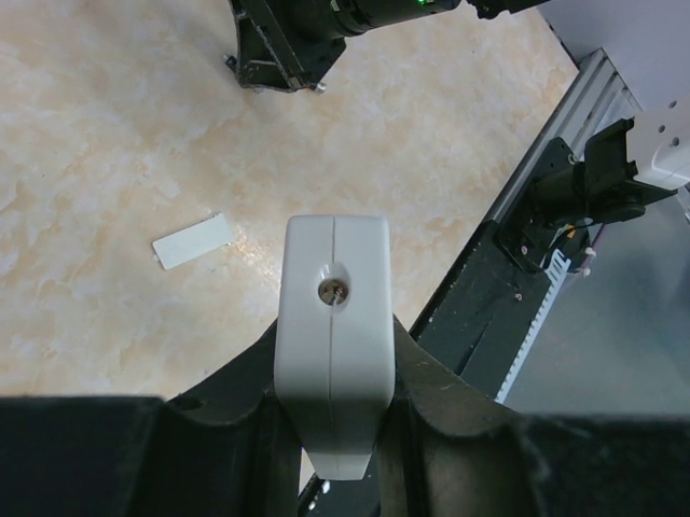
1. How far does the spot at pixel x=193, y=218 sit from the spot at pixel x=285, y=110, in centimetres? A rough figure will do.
13
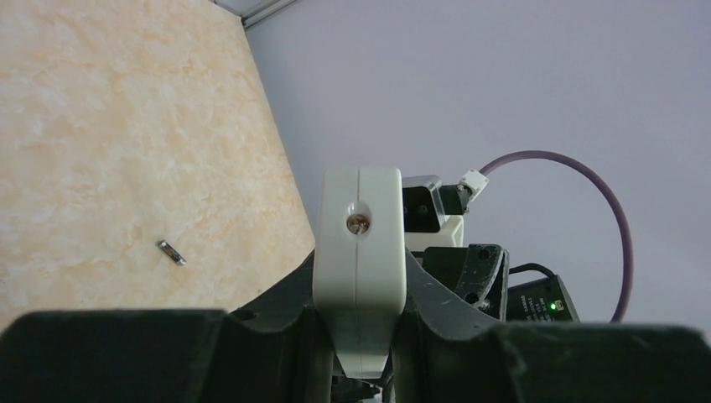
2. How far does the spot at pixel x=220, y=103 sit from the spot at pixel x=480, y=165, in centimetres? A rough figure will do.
54
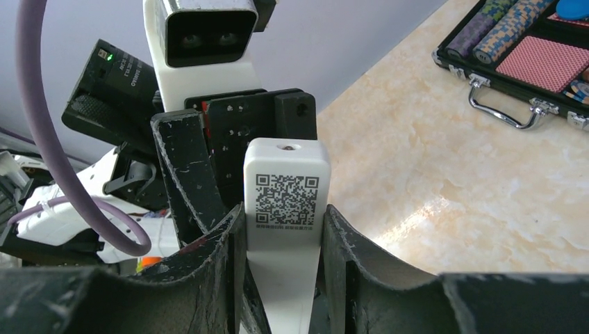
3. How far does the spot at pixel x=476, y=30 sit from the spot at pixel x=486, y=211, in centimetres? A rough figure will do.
29
